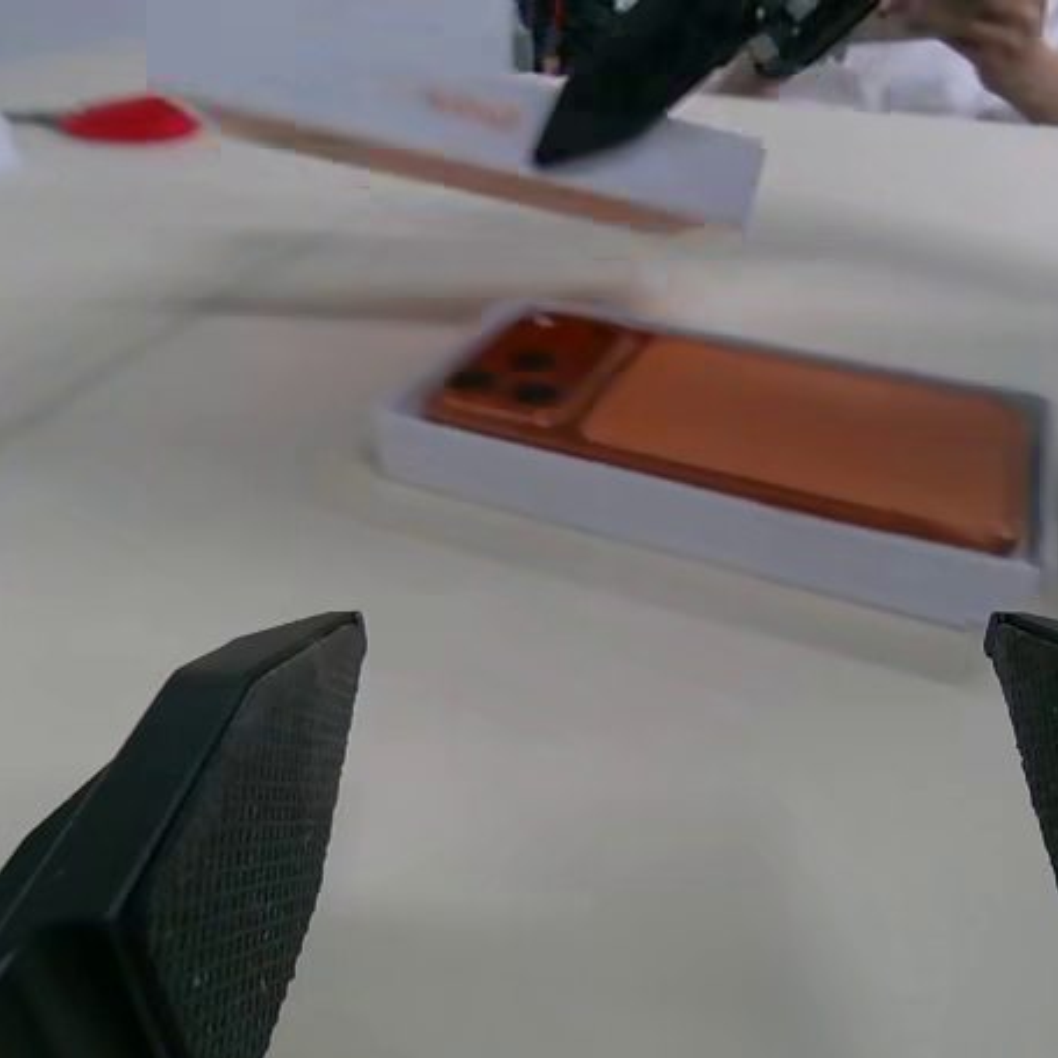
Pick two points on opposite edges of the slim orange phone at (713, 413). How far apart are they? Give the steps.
Real size ~ 15.7 cm
Edge pixels: (463, 361), (1030, 481)
Apparent size = sqrt((1030 - 463)**2 + (481 - 361)**2) = 580 px
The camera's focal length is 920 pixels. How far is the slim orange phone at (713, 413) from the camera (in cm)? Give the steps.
Distance = focal length * real size / apparent size = 920 * 15.7 / 580 = 24.9 cm
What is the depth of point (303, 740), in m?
0.084
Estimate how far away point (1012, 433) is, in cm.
24.7
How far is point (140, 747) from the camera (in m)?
0.067
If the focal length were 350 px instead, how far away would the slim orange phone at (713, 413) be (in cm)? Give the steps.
Distance = focal length * real size / apparent size = 350 * 15.7 / 580 = 9.5 cm
